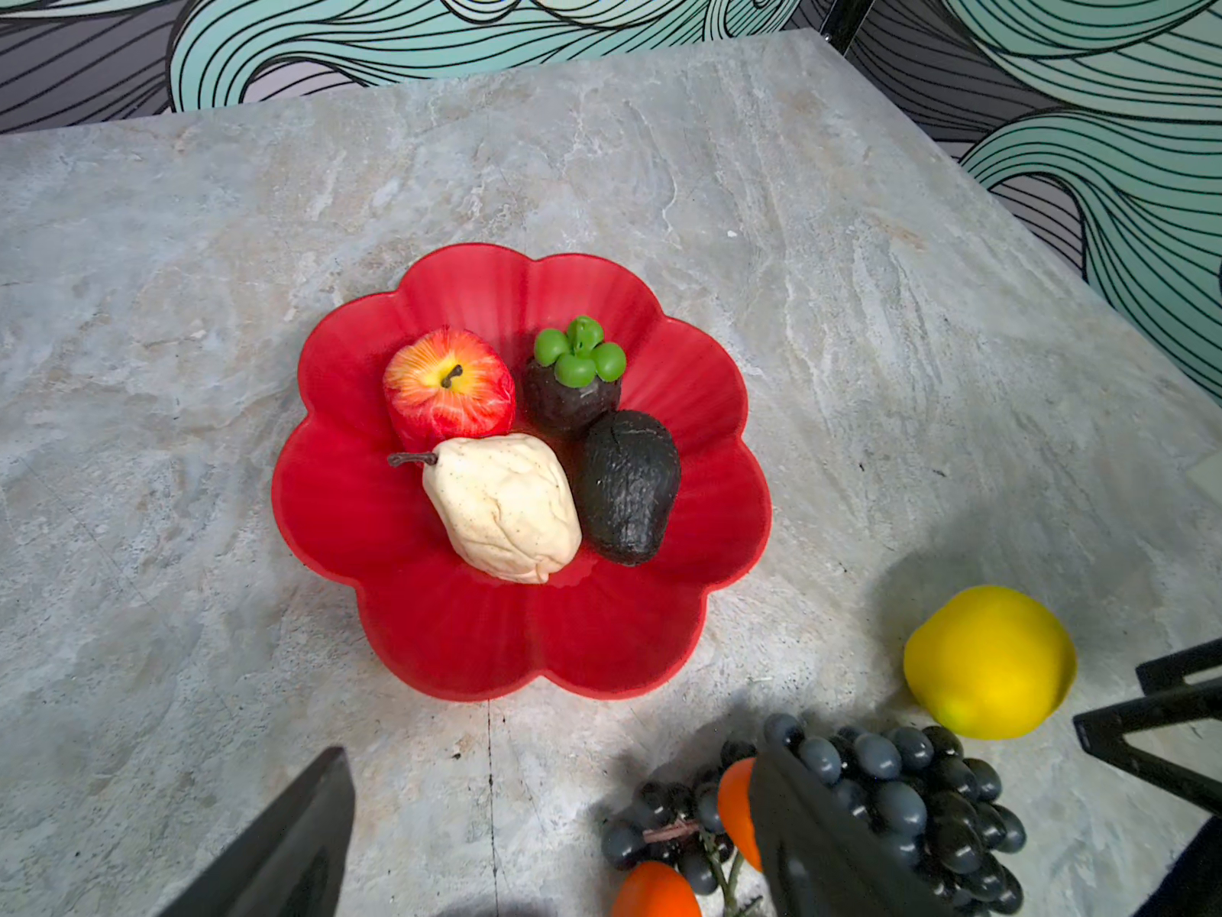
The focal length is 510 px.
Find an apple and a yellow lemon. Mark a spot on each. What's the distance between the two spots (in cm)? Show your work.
Apple: pixel (447, 380), depth ≈ 25.3 cm
Yellow lemon: pixel (992, 654), depth ≈ 24.5 cm
Difference in the image plane ≈ 28.9 cm
Depth difference = 25.3 - 24.5 = 0.8 cm
Straight-line distance = √(difference in the image plane² + depth difference²) = √(28.9² + 0.8²) = 28.9 cm
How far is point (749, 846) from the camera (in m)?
0.191
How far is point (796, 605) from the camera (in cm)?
30.3
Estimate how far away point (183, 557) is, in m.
0.265
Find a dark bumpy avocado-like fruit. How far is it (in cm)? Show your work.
Position in the image: (631, 456)
Edges: (613, 560), (642, 412)
Apparent size = √((642 - 613)² + (560 - 412)²) = 151 px
Physical size ≈ 7.5 cm
Distance = focal length · physical size / apparent size = 510 · 7.5 / 151 = 25.3 cm
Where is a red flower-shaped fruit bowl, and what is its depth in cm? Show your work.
Position in the image: (467, 635)
Edges: (274, 475), (759, 467)
Apparent size = √((759 - 274)² + (475 - 467)²) = 485 px
Physical size ≈ 24.4 cm
Distance = focal length · physical size / apparent size = 510 · 24.4 / 485 = 25.7 cm
